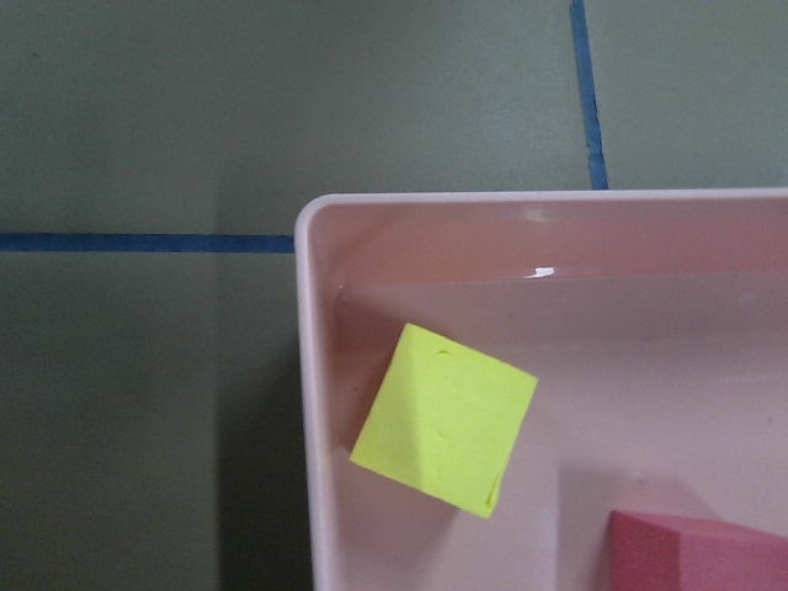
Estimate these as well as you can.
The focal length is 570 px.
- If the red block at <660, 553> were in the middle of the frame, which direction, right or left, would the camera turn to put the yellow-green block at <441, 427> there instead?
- Left
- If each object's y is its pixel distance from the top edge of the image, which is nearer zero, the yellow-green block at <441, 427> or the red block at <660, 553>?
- The yellow-green block
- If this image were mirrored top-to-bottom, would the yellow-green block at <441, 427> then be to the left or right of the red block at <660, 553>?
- Left
